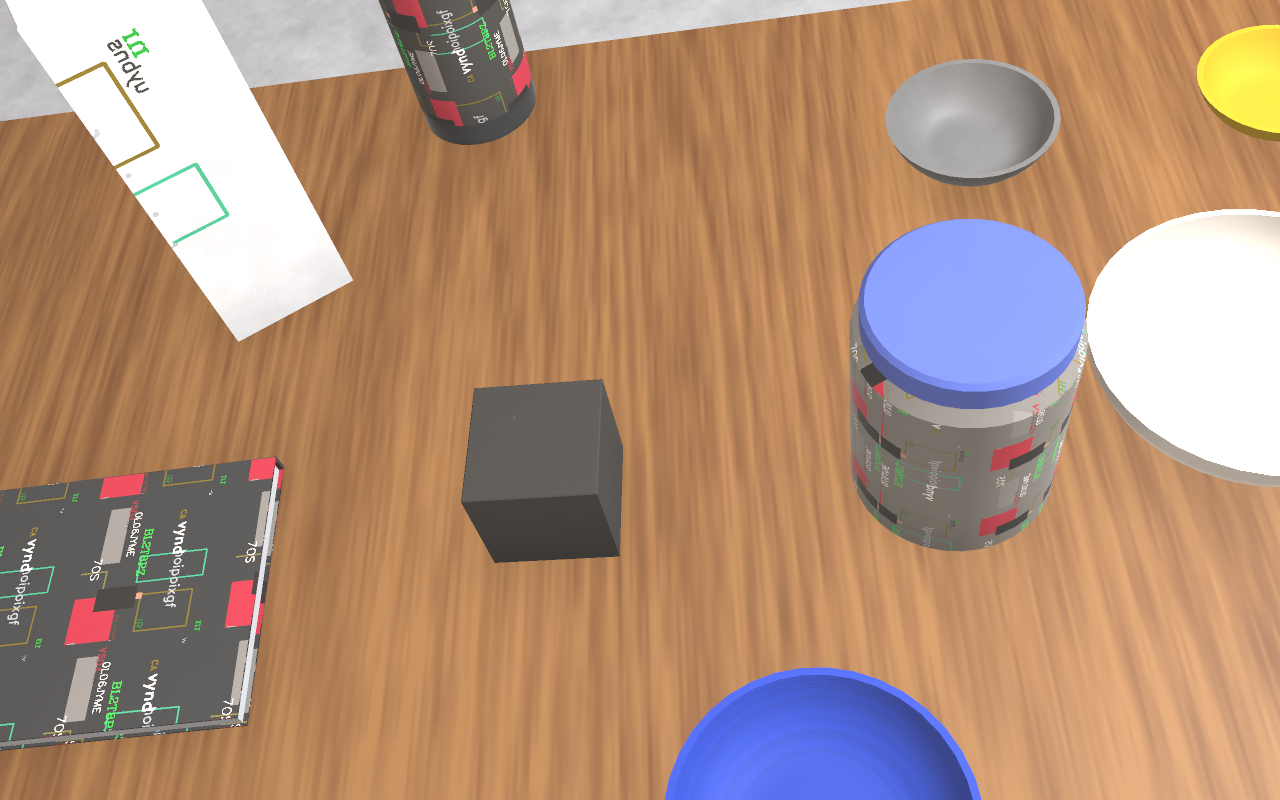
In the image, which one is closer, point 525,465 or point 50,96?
point 525,465

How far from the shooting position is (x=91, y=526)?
57.3 centimetres

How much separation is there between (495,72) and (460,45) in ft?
0.097

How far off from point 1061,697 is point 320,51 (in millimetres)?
1715

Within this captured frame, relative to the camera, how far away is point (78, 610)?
548 mm

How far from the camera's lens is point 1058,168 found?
62.2 centimetres

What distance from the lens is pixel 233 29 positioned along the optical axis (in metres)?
1.966

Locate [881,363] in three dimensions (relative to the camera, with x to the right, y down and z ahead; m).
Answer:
(0.087, -0.013, 0.431)

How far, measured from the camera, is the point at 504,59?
664 mm

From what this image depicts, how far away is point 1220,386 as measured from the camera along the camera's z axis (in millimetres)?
532

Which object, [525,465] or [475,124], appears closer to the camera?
[525,465]

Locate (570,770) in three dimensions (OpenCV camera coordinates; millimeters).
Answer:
(-28, 149, 483)

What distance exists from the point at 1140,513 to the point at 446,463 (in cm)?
31.3

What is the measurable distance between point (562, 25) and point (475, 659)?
1.497 m

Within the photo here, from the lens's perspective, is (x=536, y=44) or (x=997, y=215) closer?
(x=997, y=215)

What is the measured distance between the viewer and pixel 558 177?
26.50 inches

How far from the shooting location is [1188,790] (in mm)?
444
